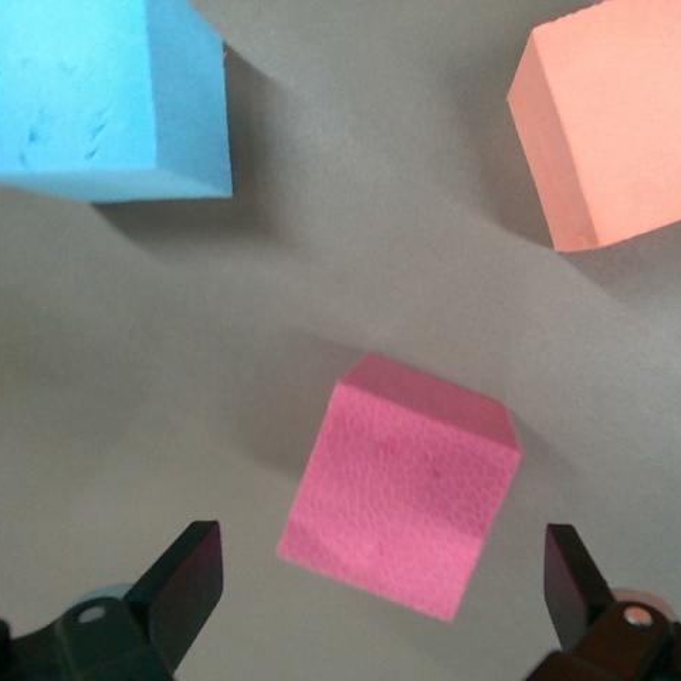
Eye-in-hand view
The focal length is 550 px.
Turned upside down, would this picture show the light blue block near x=92, y=100 on the gripper's left?
A: no
B: yes
Answer: A
Splitting the photo into two halves along a vertical line through the gripper, is the light blue block near x=92, y=100 found in the right or left part?
A: left
B: right
Answer: A
If pixel rows were numbered from the bottom of the photo upward, which of the pink block near x=410, y=468 or the light blue block near x=92, y=100 would sit on a lower-numbered row?
A: the light blue block
B: the pink block
Answer: B
If the picture were flipped upside down, would the light blue block near x=92, y=100 be below the pink block near x=410, y=468?
A: yes
B: no
Answer: A
